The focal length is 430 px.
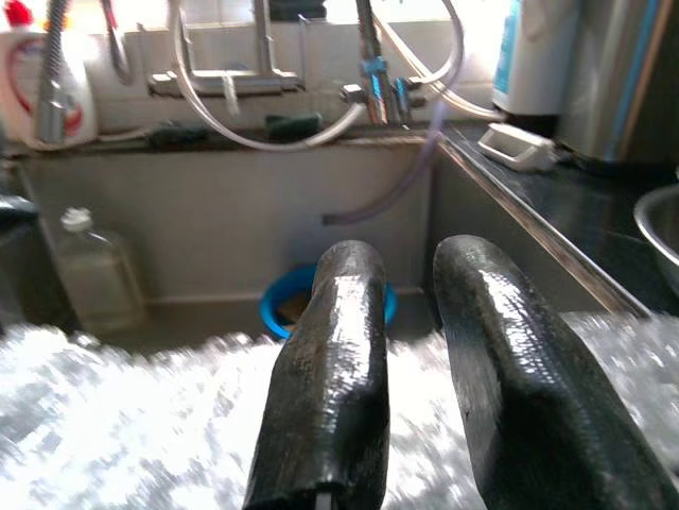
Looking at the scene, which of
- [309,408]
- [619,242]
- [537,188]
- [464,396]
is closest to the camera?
[309,408]

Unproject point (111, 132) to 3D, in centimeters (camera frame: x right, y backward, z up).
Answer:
(-30.2, -56.1, 15.2)

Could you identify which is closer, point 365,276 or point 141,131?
point 365,276

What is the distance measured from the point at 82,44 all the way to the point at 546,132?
1.810ft

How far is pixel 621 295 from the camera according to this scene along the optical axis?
198 millimetres

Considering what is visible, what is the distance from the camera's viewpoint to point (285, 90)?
0.51 meters

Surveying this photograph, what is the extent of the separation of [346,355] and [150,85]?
534 mm

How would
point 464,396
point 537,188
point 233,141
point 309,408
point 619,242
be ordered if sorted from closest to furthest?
point 309,408 → point 464,396 → point 619,242 → point 537,188 → point 233,141

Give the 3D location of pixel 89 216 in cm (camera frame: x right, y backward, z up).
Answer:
(-30.0, -50.7, 3.8)

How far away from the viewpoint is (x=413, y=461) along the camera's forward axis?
0.11m

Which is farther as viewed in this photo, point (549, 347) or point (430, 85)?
point (430, 85)

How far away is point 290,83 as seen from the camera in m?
0.50

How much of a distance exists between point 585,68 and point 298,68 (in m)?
0.30

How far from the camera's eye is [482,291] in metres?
0.07

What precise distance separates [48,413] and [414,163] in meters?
0.47

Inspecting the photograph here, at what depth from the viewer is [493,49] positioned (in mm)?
510

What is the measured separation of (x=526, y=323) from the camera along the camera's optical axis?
0.210 ft

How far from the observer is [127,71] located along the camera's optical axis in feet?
1.76

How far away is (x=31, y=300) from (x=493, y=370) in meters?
0.62

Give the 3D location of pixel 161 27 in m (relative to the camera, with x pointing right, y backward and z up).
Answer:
(-0.217, -0.514, 0.266)

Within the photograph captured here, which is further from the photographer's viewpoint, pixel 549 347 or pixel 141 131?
pixel 141 131

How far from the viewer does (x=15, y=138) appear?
1.817 feet

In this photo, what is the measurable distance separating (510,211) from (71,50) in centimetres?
53.2
